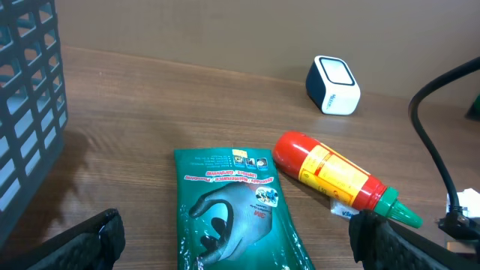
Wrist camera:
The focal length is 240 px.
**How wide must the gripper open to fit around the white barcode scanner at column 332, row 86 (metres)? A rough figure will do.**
0.12 m.

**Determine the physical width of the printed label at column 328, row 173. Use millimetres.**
50 mm.

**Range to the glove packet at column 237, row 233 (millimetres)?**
245 mm.

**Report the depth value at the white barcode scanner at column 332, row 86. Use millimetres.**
506 mm.

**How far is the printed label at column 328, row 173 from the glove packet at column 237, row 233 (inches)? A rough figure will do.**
5 in.

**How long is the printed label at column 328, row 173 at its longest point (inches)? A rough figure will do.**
3 in.

